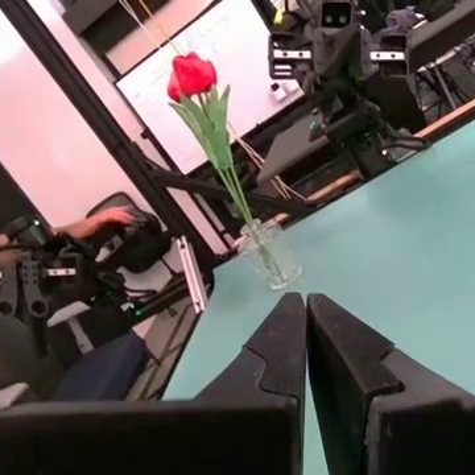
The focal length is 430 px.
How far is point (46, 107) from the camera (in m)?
3.274
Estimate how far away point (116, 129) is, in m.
0.746
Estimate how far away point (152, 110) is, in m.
3.515
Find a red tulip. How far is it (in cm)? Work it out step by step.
Position in the image: (194, 73)
Endpoints: (170, 79), (214, 69)
Size in pixels = √((214 − 170)² + (79 − 69)²) = 45 px
Real size ≈ 6.2 cm
Depth = focal length × real size / size in pixels = 430 × 6.2 / 45 = 59.2 cm
